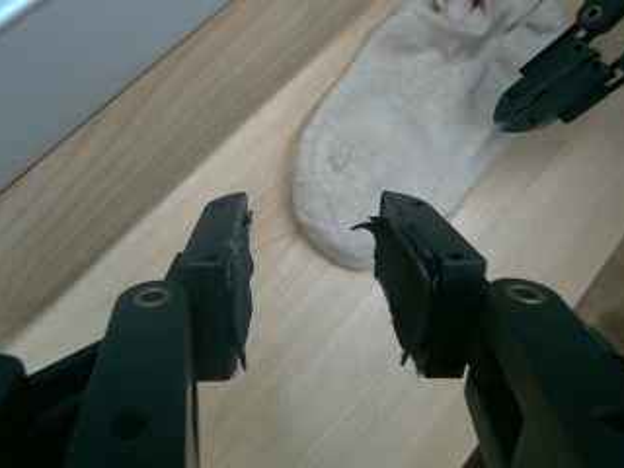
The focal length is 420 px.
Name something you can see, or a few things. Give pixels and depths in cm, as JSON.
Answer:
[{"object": "sock", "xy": [398, 125], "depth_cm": 20.6}]

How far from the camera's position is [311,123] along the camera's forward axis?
19.0 centimetres

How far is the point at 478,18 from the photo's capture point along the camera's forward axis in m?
0.210

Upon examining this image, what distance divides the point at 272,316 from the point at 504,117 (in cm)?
12.8

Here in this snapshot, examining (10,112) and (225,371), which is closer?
(225,371)

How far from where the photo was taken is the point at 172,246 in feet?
0.559

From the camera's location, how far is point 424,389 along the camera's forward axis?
190mm

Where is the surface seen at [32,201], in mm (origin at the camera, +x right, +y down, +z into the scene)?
(-110, -13, 159)

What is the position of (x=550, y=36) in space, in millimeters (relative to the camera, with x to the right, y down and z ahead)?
(126, -104, 230)

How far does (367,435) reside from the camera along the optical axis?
180 millimetres

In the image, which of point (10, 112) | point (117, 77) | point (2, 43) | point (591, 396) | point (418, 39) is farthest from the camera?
point (418, 39)

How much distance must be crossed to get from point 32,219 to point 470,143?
0.200 metres

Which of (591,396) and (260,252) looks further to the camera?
(260,252)

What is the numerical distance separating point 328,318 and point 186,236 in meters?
0.070

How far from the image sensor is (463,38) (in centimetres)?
20.2

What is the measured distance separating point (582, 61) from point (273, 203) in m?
0.129

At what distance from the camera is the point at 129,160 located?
0.561ft

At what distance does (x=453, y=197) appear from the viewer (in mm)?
207
